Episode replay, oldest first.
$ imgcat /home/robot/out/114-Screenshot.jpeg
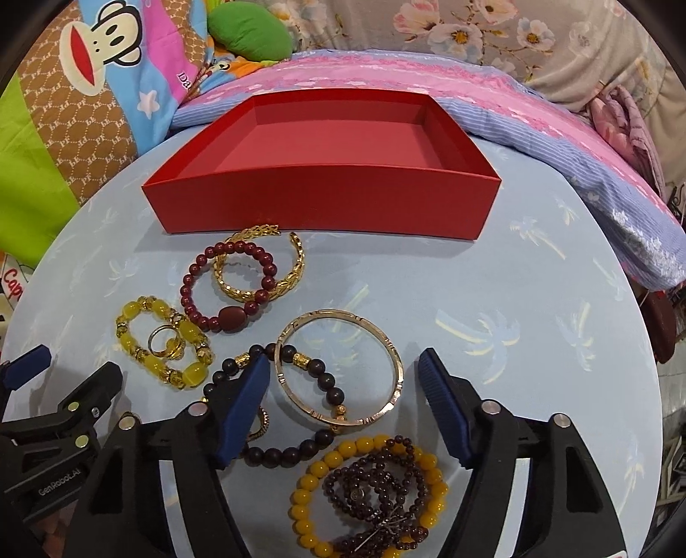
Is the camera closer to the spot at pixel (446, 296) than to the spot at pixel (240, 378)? No
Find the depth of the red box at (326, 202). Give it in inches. Around 5.9 inches
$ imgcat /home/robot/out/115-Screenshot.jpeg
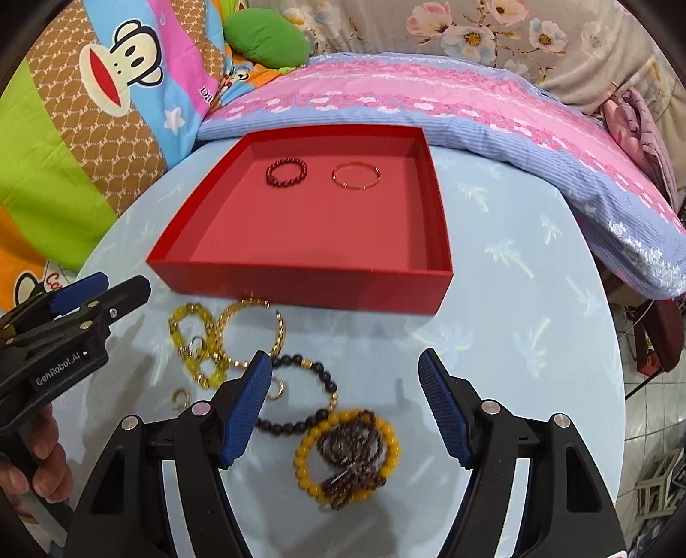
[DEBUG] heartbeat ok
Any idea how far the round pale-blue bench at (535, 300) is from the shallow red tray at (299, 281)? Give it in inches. Around 7.6 inches
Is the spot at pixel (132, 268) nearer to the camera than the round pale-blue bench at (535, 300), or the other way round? The round pale-blue bench at (535, 300)
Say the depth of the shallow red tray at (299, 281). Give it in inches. Around 6.7 inches
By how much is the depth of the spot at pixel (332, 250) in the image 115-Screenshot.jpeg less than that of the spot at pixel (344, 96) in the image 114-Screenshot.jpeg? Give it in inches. 1.7 inches
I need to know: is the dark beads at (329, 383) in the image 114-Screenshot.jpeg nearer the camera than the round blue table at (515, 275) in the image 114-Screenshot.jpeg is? Yes
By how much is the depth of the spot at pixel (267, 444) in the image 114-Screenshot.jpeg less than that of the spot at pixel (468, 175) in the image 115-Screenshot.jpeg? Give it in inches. 7.6 inches
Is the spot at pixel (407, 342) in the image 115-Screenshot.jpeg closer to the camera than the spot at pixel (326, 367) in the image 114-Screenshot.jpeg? No
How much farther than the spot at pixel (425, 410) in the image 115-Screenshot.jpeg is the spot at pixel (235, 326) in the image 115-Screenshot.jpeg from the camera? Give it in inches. Around 1.8 inches
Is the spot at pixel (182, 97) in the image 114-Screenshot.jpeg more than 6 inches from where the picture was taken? Yes
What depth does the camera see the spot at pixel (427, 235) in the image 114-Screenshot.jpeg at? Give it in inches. Around 6.5 inches
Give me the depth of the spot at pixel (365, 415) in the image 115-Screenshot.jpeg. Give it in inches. Around 5.9 inches
